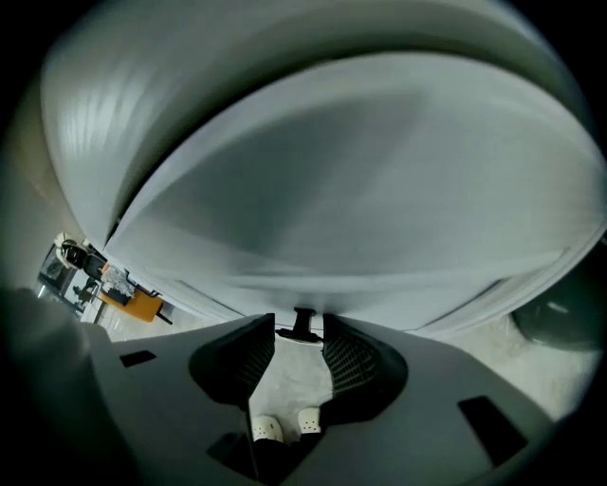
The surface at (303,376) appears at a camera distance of 44.2 cm.
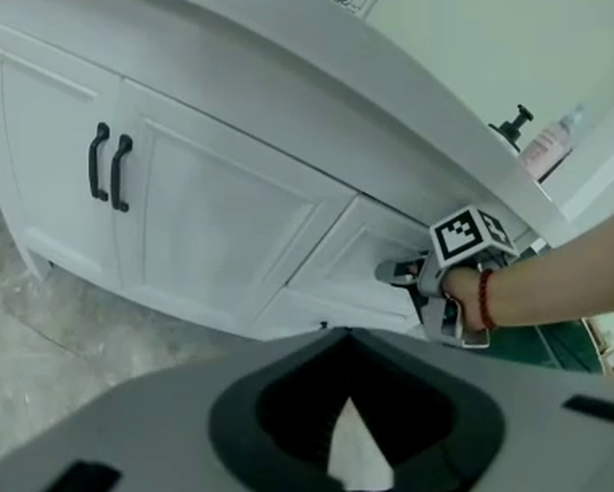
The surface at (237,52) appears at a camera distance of 17.6 cm.
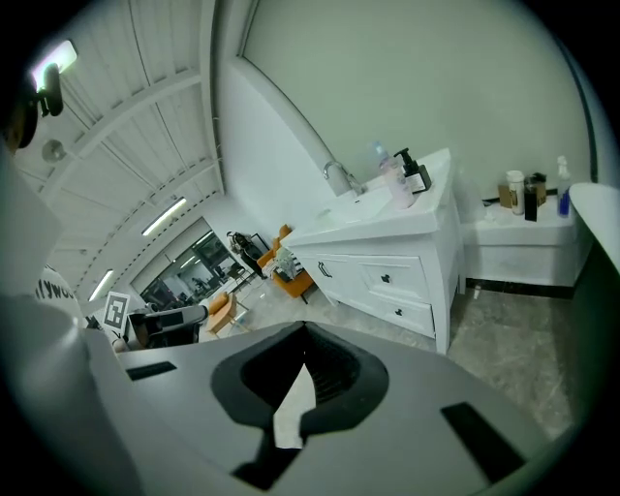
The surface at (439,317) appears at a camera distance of 40.1 cm.
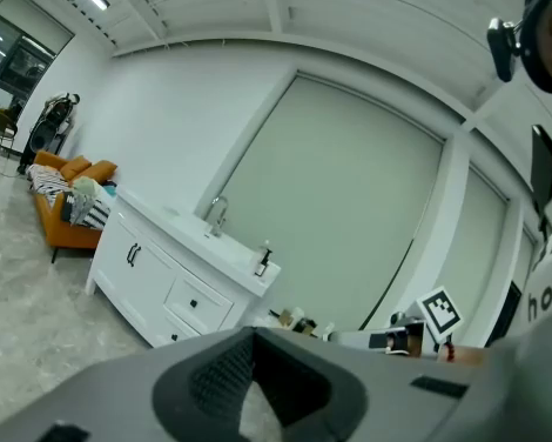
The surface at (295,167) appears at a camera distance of 146.5 cm.
